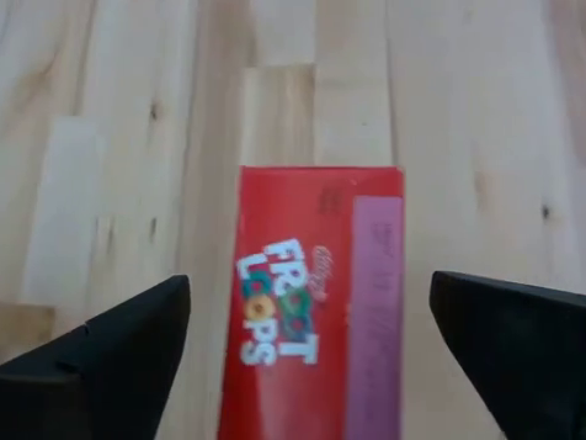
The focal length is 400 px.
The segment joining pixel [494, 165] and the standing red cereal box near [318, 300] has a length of 17.8 centimeters.
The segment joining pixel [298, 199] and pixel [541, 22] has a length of 23.7 centimeters.
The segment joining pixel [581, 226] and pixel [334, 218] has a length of 18.2 centimeters.
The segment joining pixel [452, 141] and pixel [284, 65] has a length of 11.2 centimeters.
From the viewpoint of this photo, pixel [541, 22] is 24.6 centimeters away.
